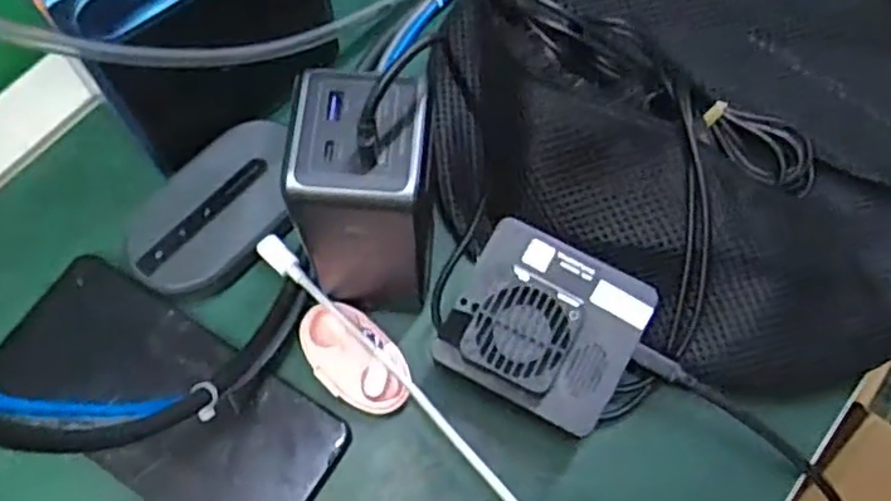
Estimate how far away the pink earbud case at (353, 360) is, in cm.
35.5
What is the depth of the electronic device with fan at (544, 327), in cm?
32.9
